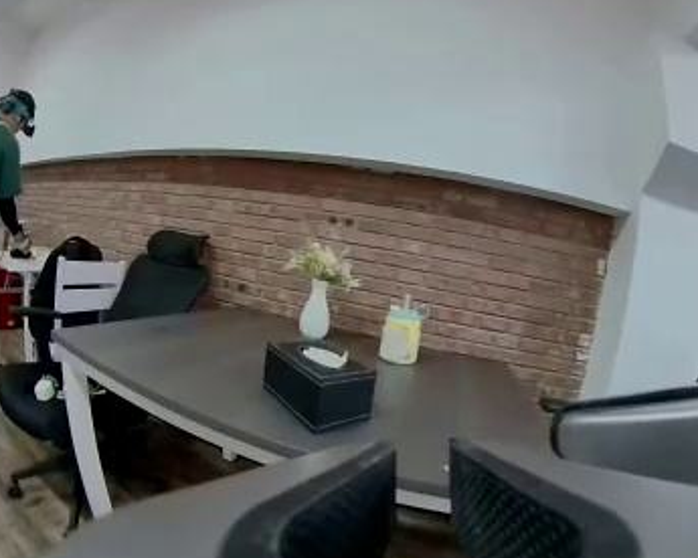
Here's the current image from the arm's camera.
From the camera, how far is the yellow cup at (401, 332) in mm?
906 millimeters
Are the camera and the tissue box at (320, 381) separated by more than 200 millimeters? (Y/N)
Y
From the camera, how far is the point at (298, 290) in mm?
1340 millimeters
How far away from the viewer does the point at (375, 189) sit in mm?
1243 millimeters
